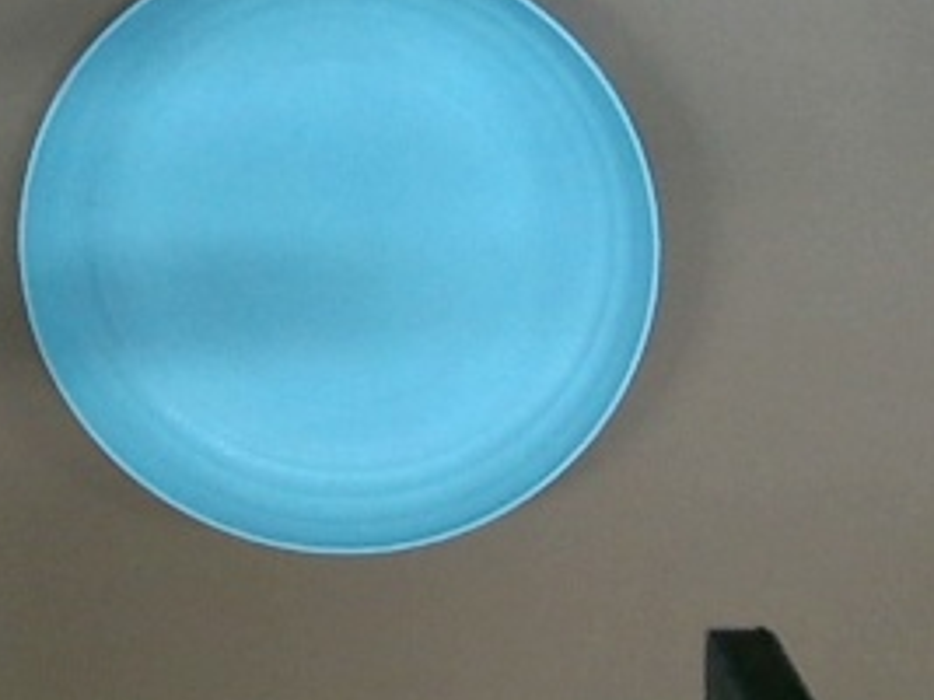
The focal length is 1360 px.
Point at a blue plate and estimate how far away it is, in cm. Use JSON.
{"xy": [341, 201], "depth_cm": 43.9}
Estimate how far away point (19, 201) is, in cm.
44.4
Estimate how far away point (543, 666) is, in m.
0.474
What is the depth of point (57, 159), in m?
0.427
